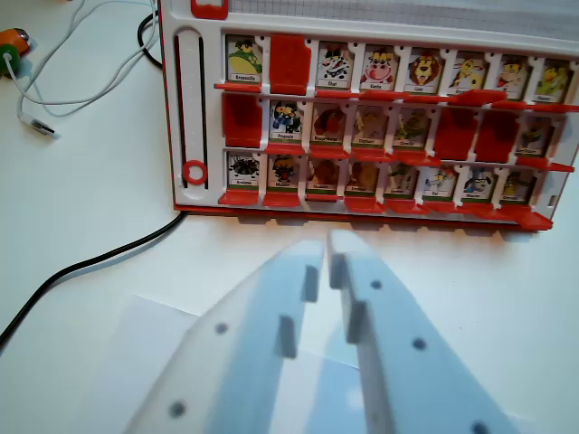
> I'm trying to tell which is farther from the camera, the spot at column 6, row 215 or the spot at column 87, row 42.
The spot at column 87, row 42 is deeper.
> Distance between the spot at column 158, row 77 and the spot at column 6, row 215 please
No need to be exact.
Close to 18 cm.
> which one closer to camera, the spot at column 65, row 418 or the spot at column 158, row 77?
The spot at column 65, row 418 is in front.
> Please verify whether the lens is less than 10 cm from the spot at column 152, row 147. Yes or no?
No
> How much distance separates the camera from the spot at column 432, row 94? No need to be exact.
It's roughly 22 cm from the lens.
